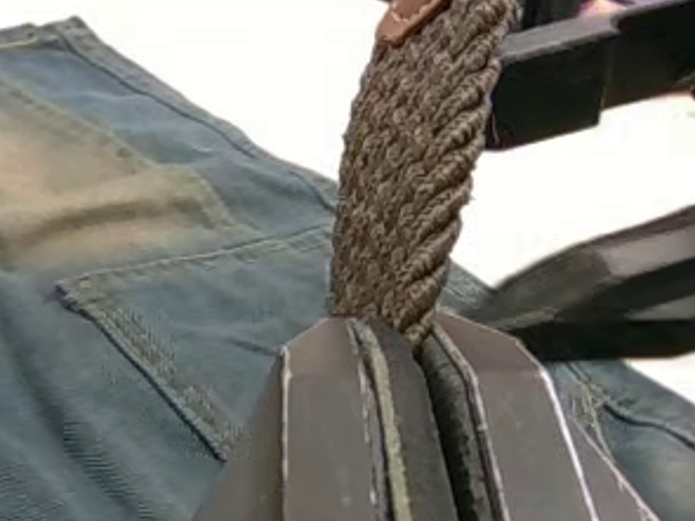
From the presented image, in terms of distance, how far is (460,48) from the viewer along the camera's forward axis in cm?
9.4

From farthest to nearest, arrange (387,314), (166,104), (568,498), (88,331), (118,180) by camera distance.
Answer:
(166,104), (118,180), (88,331), (387,314), (568,498)

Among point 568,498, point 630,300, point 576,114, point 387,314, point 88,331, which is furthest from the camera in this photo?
point 88,331

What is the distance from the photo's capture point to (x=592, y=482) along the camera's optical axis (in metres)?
0.065

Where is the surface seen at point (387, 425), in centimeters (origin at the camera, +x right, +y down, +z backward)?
(0.3, 1.2, -7.0)

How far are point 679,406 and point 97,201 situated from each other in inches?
9.05

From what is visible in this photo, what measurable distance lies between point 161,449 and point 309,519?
0.195 m

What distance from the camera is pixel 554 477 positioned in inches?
2.54

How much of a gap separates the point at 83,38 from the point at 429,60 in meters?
0.456

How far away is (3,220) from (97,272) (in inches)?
1.59

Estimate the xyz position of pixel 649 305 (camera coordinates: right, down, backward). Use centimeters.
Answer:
(5.7, 0.9, -17.8)

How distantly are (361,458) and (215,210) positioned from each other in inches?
12.64

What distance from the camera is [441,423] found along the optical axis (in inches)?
2.82

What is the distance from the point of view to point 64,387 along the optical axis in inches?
10.06

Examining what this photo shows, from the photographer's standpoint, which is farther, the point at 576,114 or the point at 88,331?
the point at 88,331

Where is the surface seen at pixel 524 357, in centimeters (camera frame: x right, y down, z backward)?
(1.5, 0.8, -7.8)

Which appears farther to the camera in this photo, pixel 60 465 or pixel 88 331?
pixel 88 331

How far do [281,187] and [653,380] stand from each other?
0.176 m

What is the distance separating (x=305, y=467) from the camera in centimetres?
6.4

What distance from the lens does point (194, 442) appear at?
0.832 ft

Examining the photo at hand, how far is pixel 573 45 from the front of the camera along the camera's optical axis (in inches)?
8.07

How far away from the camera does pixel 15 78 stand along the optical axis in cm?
44.8

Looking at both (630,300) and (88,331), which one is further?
(88,331)
